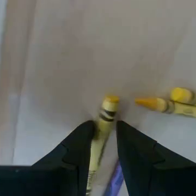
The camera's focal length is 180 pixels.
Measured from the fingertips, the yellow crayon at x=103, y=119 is 1.1 cm away.
